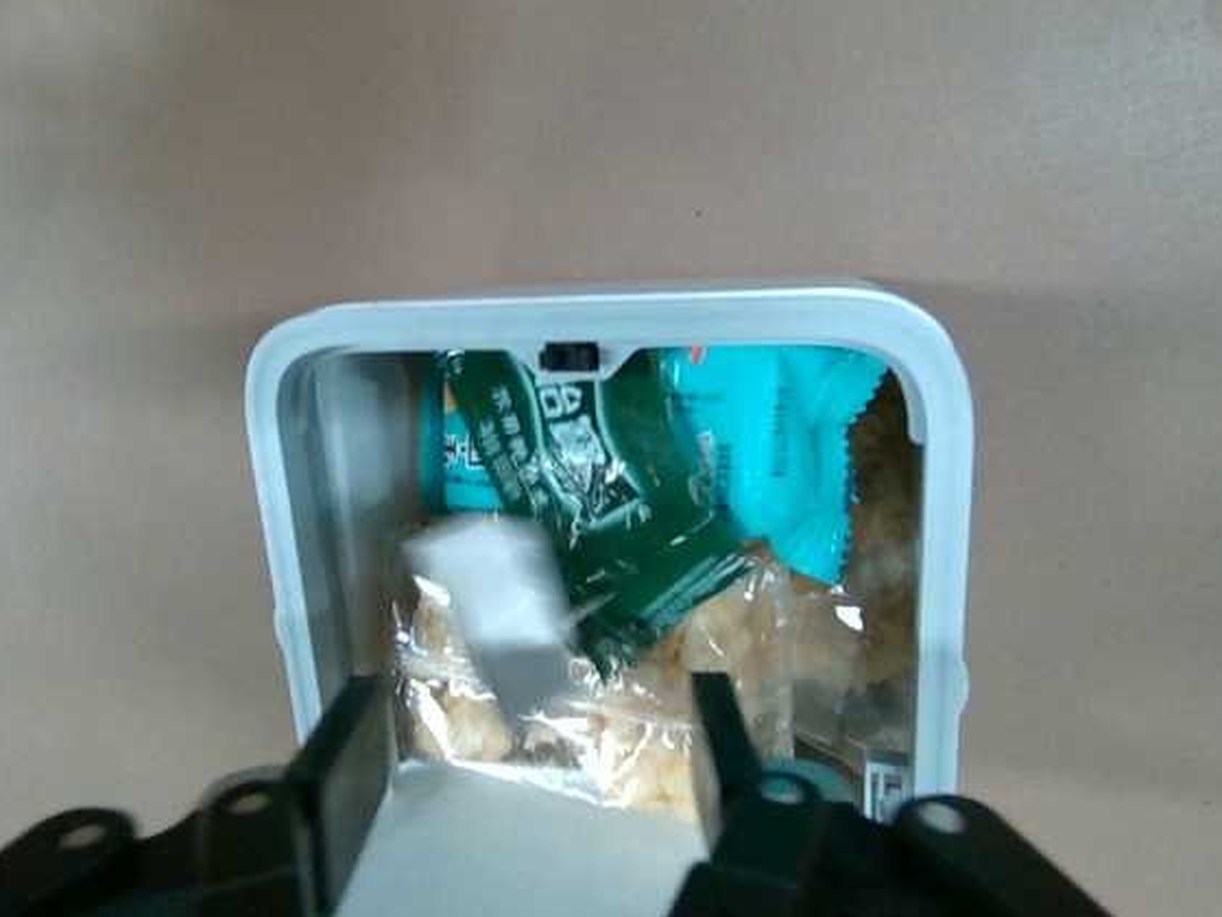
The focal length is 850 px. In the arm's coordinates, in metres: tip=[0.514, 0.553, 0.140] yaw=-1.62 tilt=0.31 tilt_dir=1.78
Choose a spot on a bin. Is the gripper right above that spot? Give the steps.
Bin: pixel (932, 531)
Where the gripper would land: (587, 633)
Gap right in the picture: about 0.072 m
Gap up in the picture: about 0.036 m
Picture right, in the arm's axes = (cos(yaw), sin(yaw)) = (cos(-1.62), sin(-1.62)) = (-0.049, -0.999)
Picture up, in the arm's axes = (-sin(yaw), cos(yaw)) = (0.999, -0.049)
Move = gap right * picture right + gap up * picture up = 0.072 * (-0.049, -0.999) + 0.036 * (0.999, -0.049) = (0.032, -0.074) m
Target = tip + move = (0.514, 0.553) + (0.032, -0.074) = (0.546, 0.479) m
Distance to move = sqrt(0.032^2 + (-0.074)^2) = 0.081 m
Lined up (within 0.02 m)? 0.081 >= 0.02, so no
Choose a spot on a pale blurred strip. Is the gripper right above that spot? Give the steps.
Pale blurred strip: pixel (489, 608)
Where the gripper would land: (587, 633)
Gap right in the picture: about -0.022 m
Gap up in the picture: about 0.005 m
Picture right, in the arm's axes = (cos(yaw), sin(yaw)) = (cos(-1.62), sin(-1.62)) = (-0.049, -0.999)
Picture up, in the arm's axes = (-sin(yaw), cos(yaw)) = (0.999, -0.049)
Move = gap right * picture right + gap up * picture up = -0.022 * (-0.049, -0.999) + 0.005 * (0.999, -0.049) = (0.006, 0.022) m
Target = tip + move = (0.514, 0.553) + (0.006, 0.022) = (0.520, 0.575) m
Distance to move = sqrt(0.006^2 + 0.022^2) = 0.023 m
Lined up (within 0.02 m)? 0.023 >= 0.02, so no
